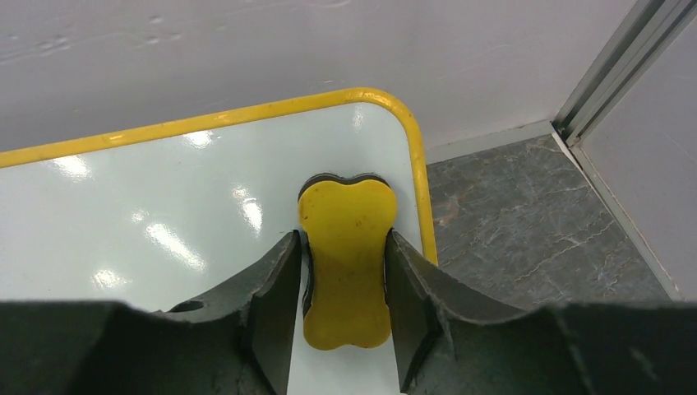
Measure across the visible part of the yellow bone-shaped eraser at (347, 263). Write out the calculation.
Actual size ~ 6.7 cm
Opposite edges: (347, 178), (347, 343)
Size in the image = 343 - 178 = 165 px
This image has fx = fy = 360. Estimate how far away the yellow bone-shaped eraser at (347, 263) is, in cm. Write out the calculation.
Distance from the camera = focal length * actual size / size in the image = 360 * 6.7 / 165 = 14.6 cm
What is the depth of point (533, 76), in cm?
32.8
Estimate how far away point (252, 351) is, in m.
0.067
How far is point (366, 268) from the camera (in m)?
0.140
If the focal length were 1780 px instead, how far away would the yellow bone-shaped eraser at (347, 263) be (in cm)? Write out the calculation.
Distance from the camera = focal length * actual size / size in the image = 1780 * 6.7 / 165 = 72.3 cm
